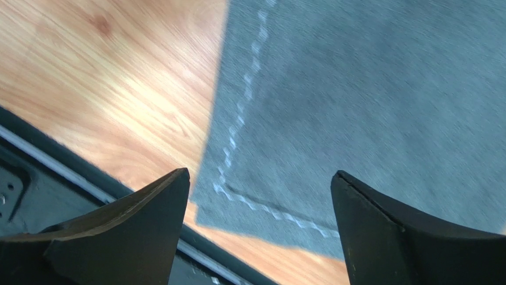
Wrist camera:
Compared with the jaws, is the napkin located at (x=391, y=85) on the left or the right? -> Right.
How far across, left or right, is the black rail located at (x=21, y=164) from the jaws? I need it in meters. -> Left 0.218 meters.
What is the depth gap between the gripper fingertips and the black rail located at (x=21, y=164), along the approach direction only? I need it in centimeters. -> About 6.7 centimeters.
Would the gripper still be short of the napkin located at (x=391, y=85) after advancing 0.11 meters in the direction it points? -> No.
